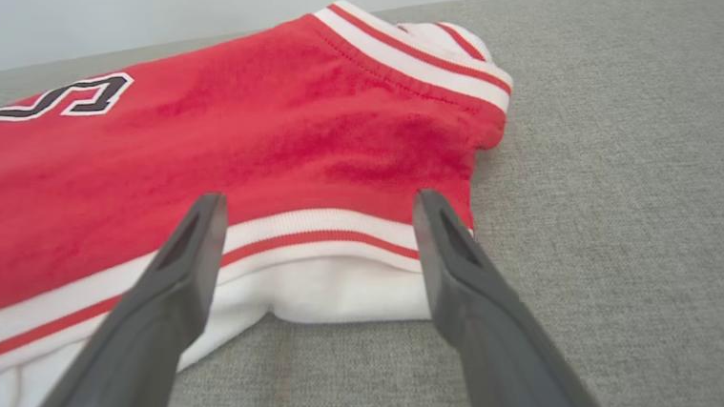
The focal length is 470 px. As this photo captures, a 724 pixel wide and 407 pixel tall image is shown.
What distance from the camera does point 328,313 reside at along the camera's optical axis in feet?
0.490

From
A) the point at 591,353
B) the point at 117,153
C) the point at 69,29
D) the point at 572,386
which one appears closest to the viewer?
the point at 572,386

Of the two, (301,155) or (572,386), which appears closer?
(572,386)

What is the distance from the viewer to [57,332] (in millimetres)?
142

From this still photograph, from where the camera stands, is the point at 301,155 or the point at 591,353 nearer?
the point at 591,353

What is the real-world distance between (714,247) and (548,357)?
0.408 ft

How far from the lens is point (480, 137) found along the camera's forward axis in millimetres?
175

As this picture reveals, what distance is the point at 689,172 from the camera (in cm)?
18.3

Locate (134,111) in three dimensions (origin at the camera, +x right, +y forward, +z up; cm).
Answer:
(-8.7, 17.5, 3.6)

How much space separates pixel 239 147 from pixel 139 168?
0.036 meters

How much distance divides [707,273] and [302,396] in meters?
0.132

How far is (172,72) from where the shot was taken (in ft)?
0.602

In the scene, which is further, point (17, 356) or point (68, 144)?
point (68, 144)

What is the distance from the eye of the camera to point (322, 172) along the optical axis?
0.536ft

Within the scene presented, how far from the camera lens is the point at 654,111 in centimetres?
21.2

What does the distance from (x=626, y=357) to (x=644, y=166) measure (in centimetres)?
8.6

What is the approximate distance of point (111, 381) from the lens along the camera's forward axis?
65mm

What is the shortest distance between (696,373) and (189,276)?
0.137 m

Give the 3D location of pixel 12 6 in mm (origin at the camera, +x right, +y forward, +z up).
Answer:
(-415, 521, 235)

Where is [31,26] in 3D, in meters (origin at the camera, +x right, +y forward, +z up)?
(-0.400, 0.535, 0.216)

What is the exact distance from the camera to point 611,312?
0.146m

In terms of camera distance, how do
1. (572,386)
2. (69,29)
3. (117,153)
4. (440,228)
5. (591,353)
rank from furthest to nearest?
1. (69,29)
2. (117,153)
3. (591,353)
4. (440,228)
5. (572,386)
